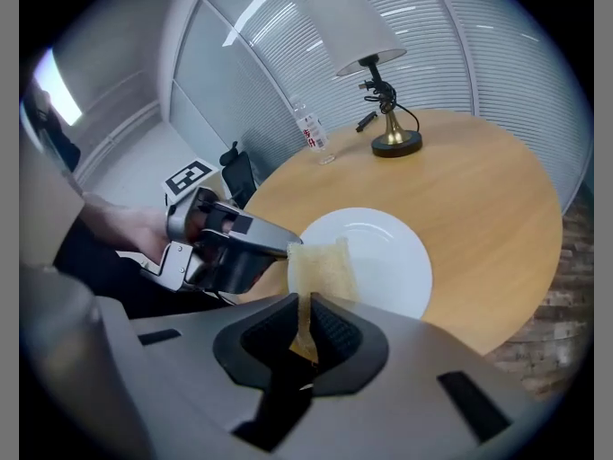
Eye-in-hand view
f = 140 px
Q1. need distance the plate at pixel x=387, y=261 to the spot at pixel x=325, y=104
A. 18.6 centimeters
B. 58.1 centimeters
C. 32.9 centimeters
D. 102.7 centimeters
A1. D

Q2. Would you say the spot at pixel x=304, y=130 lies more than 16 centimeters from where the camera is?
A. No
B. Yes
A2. B

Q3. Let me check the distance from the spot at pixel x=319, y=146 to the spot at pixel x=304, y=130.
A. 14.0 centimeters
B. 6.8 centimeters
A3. B

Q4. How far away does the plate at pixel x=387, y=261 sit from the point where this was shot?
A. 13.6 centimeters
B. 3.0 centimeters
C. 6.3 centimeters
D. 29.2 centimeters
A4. A

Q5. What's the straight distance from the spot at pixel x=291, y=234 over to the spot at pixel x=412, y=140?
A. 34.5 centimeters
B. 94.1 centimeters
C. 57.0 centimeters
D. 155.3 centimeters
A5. A

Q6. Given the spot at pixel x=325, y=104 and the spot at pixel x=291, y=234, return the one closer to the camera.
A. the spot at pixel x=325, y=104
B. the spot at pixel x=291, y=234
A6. B

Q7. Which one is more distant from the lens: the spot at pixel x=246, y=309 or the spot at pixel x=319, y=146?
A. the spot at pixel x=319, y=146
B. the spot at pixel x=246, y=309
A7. A

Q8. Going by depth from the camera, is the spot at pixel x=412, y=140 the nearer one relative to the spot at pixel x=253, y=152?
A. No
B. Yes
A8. B

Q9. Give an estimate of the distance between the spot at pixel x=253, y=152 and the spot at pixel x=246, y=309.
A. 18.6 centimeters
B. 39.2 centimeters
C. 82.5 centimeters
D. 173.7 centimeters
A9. D

